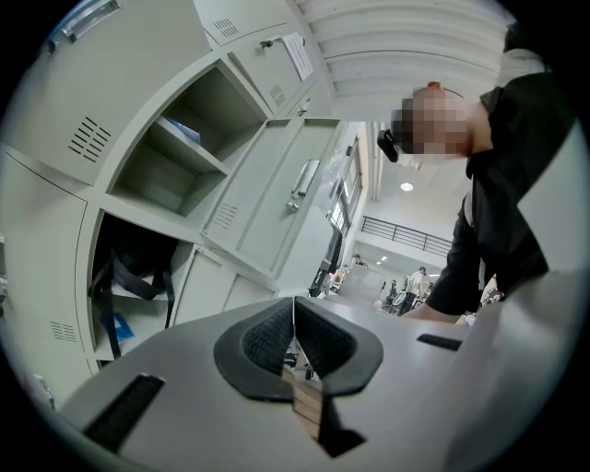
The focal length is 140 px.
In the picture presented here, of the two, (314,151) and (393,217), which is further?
(393,217)

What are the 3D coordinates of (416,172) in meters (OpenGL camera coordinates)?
(4.253, 2.137, -3.713)

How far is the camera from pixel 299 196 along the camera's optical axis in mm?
278

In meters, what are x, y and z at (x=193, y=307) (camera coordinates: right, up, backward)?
(-0.316, -0.230, -0.346)

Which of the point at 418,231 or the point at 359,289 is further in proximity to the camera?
the point at 418,231

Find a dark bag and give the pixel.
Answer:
[138, 262]

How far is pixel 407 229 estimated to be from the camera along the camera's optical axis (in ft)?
16.698

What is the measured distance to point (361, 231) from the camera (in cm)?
595.4

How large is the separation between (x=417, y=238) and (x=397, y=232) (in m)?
0.904

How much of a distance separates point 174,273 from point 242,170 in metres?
0.420

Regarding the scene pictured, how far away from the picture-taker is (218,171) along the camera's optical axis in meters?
0.438

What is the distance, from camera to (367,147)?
366.6 centimetres

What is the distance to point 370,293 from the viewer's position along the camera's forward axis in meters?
1.346

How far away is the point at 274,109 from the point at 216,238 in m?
0.465

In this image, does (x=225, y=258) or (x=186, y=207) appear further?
(x=186, y=207)

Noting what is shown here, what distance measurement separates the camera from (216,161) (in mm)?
357

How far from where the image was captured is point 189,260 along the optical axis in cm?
32.6

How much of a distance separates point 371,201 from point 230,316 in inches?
280.96
